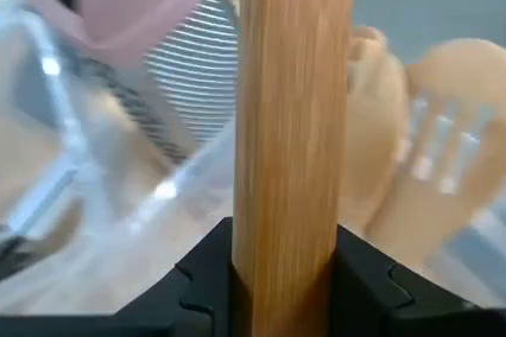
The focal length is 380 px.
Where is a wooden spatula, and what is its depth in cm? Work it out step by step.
Pixel: (472, 80)
Edges: (431, 253), (485, 42)
Apparent span = sqrt((485 - 431)**2 + (253 - 42)**2) = 218 px
Actual span ~ 9.6 cm
Distance from the camera = focal length * actual span / apparent span = 380 * 9.6 / 218 = 16.7 cm
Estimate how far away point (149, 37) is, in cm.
17.6
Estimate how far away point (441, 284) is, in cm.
28.7
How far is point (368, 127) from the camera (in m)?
0.172
